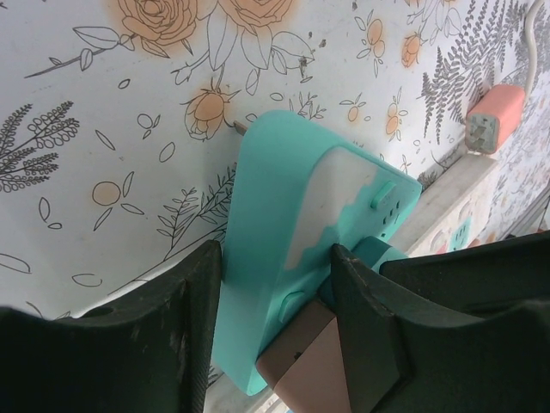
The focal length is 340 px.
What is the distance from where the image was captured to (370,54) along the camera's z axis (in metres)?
0.179

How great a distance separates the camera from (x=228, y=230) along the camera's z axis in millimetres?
134

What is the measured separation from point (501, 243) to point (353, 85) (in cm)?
10.3

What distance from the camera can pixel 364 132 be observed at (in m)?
0.200

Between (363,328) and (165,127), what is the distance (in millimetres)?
94

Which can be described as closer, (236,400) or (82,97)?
(82,97)

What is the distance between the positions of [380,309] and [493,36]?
0.286m

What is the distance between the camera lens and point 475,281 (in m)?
0.133

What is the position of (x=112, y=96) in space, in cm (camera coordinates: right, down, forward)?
(-5.1, -3.5, 10.7)

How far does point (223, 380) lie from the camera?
0.190 m

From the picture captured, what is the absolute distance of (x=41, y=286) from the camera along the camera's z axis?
114 mm

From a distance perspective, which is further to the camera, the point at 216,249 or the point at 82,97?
the point at 216,249

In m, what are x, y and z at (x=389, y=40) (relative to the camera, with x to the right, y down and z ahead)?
(0.065, -0.092, 0.184)

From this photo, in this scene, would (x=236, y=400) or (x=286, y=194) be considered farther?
(x=236, y=400)

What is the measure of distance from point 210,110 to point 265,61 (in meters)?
0.032

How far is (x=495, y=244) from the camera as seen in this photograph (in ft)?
0.442

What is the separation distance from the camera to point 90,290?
12.6cm

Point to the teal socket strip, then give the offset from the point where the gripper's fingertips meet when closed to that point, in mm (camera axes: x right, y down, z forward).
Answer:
(296, 185), offset (7, -26, -42)
